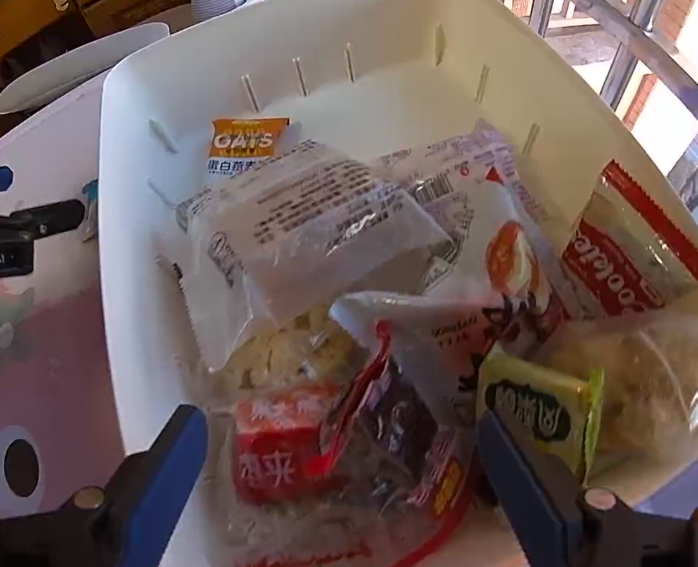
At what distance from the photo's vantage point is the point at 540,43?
19.2 cm

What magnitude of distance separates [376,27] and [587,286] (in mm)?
224

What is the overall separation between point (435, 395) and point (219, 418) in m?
0.092

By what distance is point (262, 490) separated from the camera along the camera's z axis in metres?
0.146

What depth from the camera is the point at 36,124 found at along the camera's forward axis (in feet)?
1.167

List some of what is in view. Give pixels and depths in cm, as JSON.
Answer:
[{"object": "red packet", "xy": [293, 444], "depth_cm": 14.7}]

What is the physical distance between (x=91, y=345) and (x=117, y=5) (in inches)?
37.77

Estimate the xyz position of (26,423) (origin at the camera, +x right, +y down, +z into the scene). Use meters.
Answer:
(-0.224, 0.096, 0.225)

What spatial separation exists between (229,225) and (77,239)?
18.7cm

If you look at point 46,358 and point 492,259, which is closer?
point 492,259

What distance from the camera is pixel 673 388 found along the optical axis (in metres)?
0.120

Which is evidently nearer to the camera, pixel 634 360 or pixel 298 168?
pixel 634 360

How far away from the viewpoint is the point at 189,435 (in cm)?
9.9

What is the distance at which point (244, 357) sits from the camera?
0.643 ft

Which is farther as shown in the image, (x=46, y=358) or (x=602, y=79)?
(x=602, y=79)

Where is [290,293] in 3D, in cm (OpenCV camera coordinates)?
(-2.3, 0.4, 17.2)

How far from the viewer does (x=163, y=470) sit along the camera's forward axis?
0.271ft

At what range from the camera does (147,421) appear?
0.474 feet
